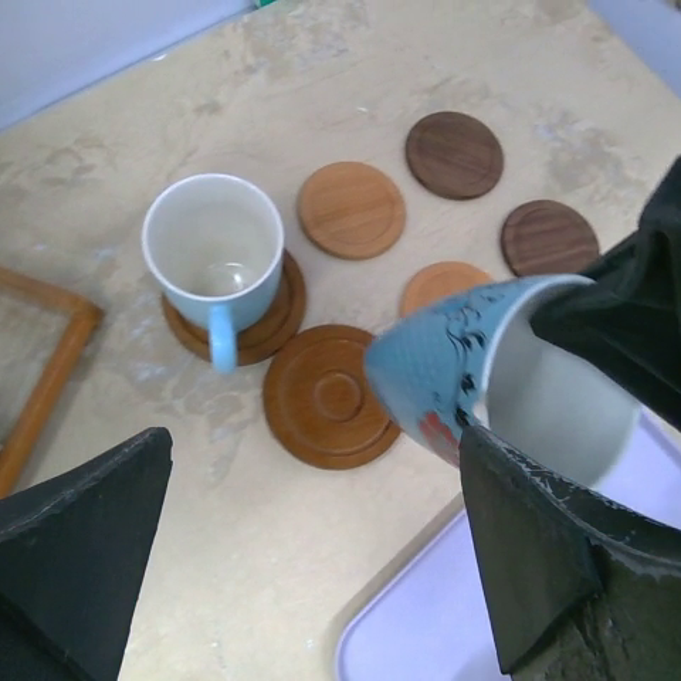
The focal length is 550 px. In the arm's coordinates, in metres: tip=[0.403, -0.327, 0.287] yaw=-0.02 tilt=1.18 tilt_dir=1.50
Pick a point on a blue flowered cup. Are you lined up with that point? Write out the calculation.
Blue flowered cup: at (466, 362)
Going straight down, the gripper lands at: (288, 502)
Error right in the picture ≈ 0.052 m
Error up in the picture ≈ 0.031 m
Picture right, in the arm's axes = (cos(yaw), sin(yaw)) = (cos(-0.02), sin(-0.02)) = (1.000, -0.020)
Picture up, in the arm's axes = (-sin(yaw), cos(yaw)) = (0.020, 1.000)
Move = error right × picture right + error up × picture up = 0.052 × (1.000, -0.020) + 0.031 × (0.020, 1.000) = (0.053, 0.030) m
Target = tip + move = (0.403, -0.327) + (0.053, 0.030) = (0.456, -0.297) m
Distance to move = √(0.053² + 0.030²) = 0.061 m
Lined up (within 0.02 m)? 0.061 ≥ 0.02, so no
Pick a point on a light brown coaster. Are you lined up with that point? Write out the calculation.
Light brown coaster: at (267, 336)
Going straight down, the gripper lands at: (288, 502)
Error right in the picture ≈ -0.019 m
Error up in the picture ≈ 0.121 m
Picture right, in the arm's axes = (cos(yaw), sin(yaw)) = (cos(-0.02), sin(-0.02)) = (1.000, -0.020)
Picture up, in the arm's axes = (-sin(yaw), cos(yaw)) = (0.020, 1.000)
Move = error right × picture right + error up × picture up = -0.019 × (1.000, -0.020) + 0.121 × (0.020, 1.000) = (-0.017, 0.121) m
Target = tip + move = (0.403, -0.327) + (-0.017, 0.121) = (0.386, -0.206) m
Distance to move = √((-0.017)² + 0.121²) = 0.122 m
Lined up (within 0.02 m)? 0.122 ≥ 0.02, so no
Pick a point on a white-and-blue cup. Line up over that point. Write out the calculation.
White-and-blue cup: at (213, 230)
Going straight down, the gripper lands at: (288, 502)
Error right in the picture ≈ -0.059 m
Error up in the picture ≈ 0.178 m
Picture right, in the arm's axes = (cos(yaw), sin(yaw)) = (cos(-0.02), sin(-0.02)) = (1.000, -0.020)
Picture up, in the arm's axes = (-sin(yaw), cos(yaw)) = (0.020, 1.000)
Move = error right × picture right + error up × picture up = -0.059 × (1.000, -0.020) + 0.178 × (0.020, 1.000) = (-0.055, 0.179) m
Target = tip + move = (0.403, -0.327) + (-0.055, 0.179) = (0.348, -0.148) m
Distance to move = √((-0.055)² + 0.179²) = 0.187 m
Lined up already (within 0.02 m)? 0.187 ≥ 0.02, so no
